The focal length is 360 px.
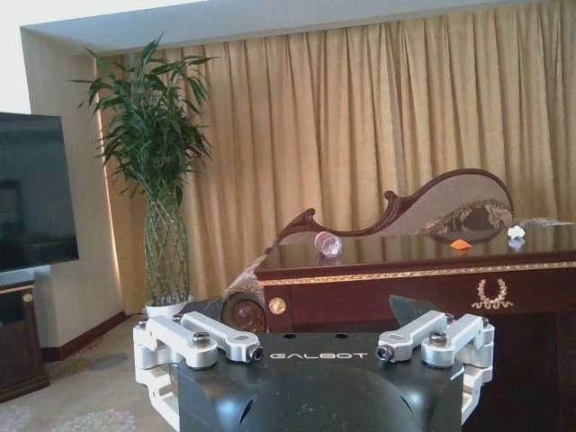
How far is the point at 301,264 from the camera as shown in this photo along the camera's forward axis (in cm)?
96.2

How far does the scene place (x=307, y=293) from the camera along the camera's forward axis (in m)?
0.924

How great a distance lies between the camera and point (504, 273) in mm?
871

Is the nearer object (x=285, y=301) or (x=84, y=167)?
(x=285, y=301)

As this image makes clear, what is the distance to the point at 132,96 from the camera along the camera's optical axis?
2.313 metres

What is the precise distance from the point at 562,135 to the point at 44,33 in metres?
4.026

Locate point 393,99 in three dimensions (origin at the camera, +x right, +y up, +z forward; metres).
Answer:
(0.860, 1.008, 2.928)

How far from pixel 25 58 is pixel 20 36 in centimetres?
13.8

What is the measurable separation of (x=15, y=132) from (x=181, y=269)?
4.313ft

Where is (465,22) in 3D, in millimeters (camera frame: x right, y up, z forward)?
(1436, 1620, 2872)

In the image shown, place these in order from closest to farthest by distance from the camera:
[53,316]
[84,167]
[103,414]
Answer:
[103,414], [53,316], [84,167]

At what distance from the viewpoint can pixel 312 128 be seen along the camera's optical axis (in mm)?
2989

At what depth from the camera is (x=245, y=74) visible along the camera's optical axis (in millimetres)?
3018

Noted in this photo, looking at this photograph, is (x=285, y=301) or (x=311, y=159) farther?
(x=311, y=159)

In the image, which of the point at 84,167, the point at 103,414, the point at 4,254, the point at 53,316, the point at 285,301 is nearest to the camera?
the point at 285,301

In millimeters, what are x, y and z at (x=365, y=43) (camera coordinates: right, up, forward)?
(630, 1473, 2926)

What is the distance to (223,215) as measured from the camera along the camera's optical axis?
311.2 cm

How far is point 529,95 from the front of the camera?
288.1 cm

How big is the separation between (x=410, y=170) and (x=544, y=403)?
2.020 m

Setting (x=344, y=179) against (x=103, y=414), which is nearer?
(x=103, y=414)

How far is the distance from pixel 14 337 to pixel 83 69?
2.155 m

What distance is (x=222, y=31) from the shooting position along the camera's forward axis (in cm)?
273.5

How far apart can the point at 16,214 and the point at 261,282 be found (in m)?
1.969
